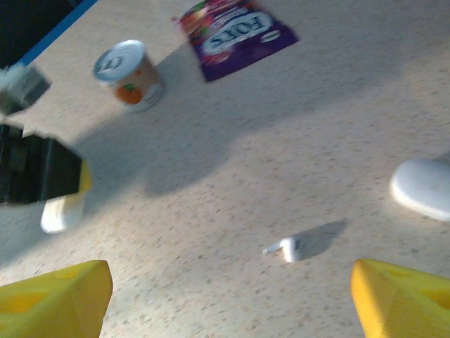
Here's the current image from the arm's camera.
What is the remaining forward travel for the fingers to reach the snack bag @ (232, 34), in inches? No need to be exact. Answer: Still 13in.
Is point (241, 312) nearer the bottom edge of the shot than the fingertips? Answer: Yes.
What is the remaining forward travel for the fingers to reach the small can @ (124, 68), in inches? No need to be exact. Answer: Still 12in.
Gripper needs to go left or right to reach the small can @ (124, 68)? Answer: Left, that's it.
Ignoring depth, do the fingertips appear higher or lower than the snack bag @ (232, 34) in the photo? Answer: The fingertips are lower in the photo.
